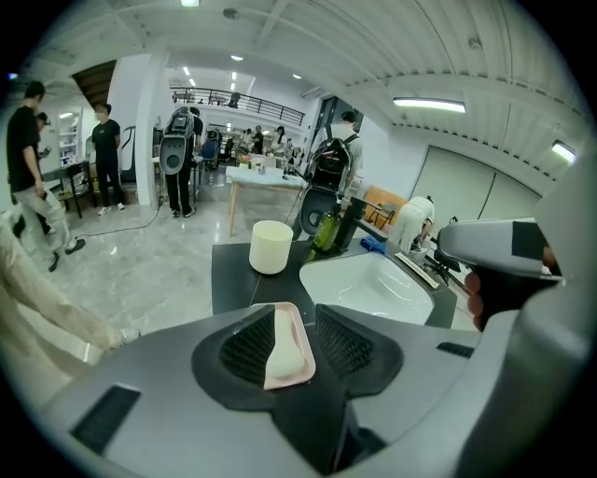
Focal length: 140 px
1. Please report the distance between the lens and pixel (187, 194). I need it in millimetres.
Pixel (187, 194) sits 1689 millimetres from the camera.
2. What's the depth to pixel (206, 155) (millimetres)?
Pixel (206, 155) sits 2615 millimetres from the camera.
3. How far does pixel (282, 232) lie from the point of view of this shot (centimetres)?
The range from the camera to pixel (282, 232) is 29.9 centimetres.
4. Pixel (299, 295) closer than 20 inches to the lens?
yes
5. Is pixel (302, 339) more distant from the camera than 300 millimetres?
no
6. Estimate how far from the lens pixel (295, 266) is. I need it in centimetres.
Relative to the camera, pixel (295, 266) sits at a depth of 36.2 centimetres.
